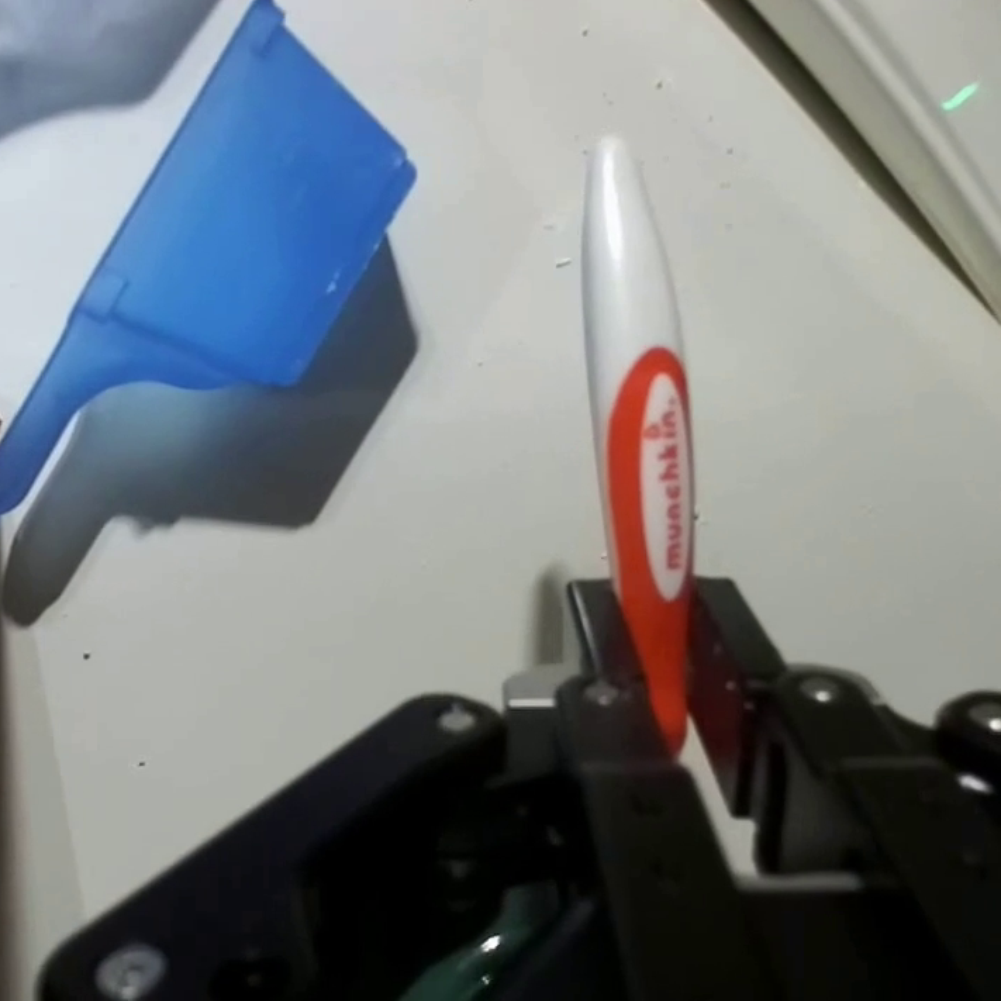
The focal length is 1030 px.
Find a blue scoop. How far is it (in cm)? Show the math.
Position in the image: (252, 231)
Edge pixels: (106, 252), (304, 368)
Size in pixels = sqrt((304 - 106)**2 + (368 - 252)**2) = 229 px
Real size ~ 4.6 cm
Distance = focal length * real size / size in pixels = 1030 * 4.6 / 229 = 20.7 cm
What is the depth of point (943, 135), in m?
0.302
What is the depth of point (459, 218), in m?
0.268
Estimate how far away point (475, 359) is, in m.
0.271
